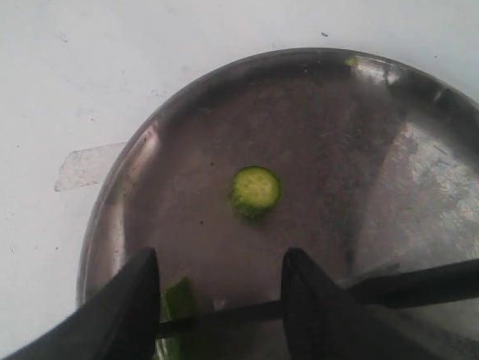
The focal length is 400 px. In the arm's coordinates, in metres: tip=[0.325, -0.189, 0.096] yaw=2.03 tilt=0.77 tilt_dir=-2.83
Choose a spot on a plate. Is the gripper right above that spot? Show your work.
Plate: pixel (381, 181)
Spot straight below the gripper: (196, 300)
Offset right in the image ≈ 0.102 m
Offset up in the image ≈ 0.066 m
Image right, in the arm's axes = (cos(yaw), sin(yaw)) = (cos(2.03), sin(2.03)) = (-0.443, 0.896)
Image up, in the arm's axes = (-sin(yaw), cos(yaw)) = (-0.896, -0.443)
Move = offset right × image right + offset up × image up = 0.102 × (-0.443, 0.896) + 0.066 × (-0.896, -0.443) = (-0.104, 0.062) m
Goal = tip + move = (0.325, -0.189) + (-0.104, 0.062) = (0.221, -0.127) m
Distance to move = √((-0.104)² + 0.062²) = 0.121 m
Lined up (within 0.02 m)? 0.121 ≥ 0.02, so no
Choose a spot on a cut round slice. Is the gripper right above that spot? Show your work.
Cut round slice: pixel (255, 190)
Spot straight below the gripper: (196, 300)
Offset right in the image ≈ 0.026 m
Offset up in the image ≈ 0.051 m
Image right, in the arm's axes = (cos(yaw), sin(yaw)) = (cos(2.03), sin(2.03)) = (-0.443, 0.896)
Image up, in the arm's axes = (-sin(yaw), cos(yaw)) = (-0.896, -0.443)
Move = offset right × image right + offset up × image up = 0.026 × (-0.443, 0.896) + 0.051 × (-0.896, -0.443) = (-0.057, 0.001) m
Goal = tip + move = (0.325, -0.189) + (-0.057, 0.001) = (0.268, -0.188) m
Distance to move = √((-0.057)² + 0.001²) = 0.057 m
Lined up (within 0.02 m)? 0.057 ≥ 0.02, so no
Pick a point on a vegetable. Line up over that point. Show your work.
Vegetable: pixel (175, 357)
Spot straight below the gripper: (196, 300)
Offset right in the image ≈ -0.008 m
Offset up in the image ≈ -0.024 m
Image right, in the arm's axes = (cos(yaw), sin(yaw)) = (cos(2.03), sin(2.03)) = (-0.443, 0.896)
Image up, in the arm's axes = (-sin(yaw), cos(yaw)) = (-0.896, -0.443)
Move = offset right × image right + offset up × image up = -0.008 × (-0.443, 0.896) + (-0.024) × (-0.896, -0.443) = (0.025, 0.003) m
Goal = tip + move = (0.325, -0.189) + (0.025, 0.003) = (0.350, -0.186) m
Distance to move = √(0.025² + 0.003²) = 0.025 m
Lined up to begin with (within 0.02 m)? 0.025 ≥ 0.02, so no
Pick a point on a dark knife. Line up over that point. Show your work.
Dark knife: pixel (242, 317)
Spot straight below the gripper: (196, 300)
Offset right in the image ≈ 0.022 m
Offset up in the image ≈ -0.008 m
Image right, in the arm's axes = (cos(yaw), sin(yaw)) = (cos(2.03), sin(2.03)) = (-0.443, 0.896)
Image up, in the arm's axes = (-sin(yaw), cos(yaw)) = (-0.896, -0.443)
Move = offset right × image right + offset up × image up = 0.022 × (-0.443, 0.896) + (-0.008) × (-0.896, -0.443) = (-0.003, 0.023) m
Goal = tip + move = (0.325, -0.189) + (-0.003, 0.023) = (0.322, -0.166) m
Distance to move = √((-0.003)² + 0.023²) = 0.023 m
Lined up to begin with (within 0.02 m)? 0.023 ≥ 0.02, so no
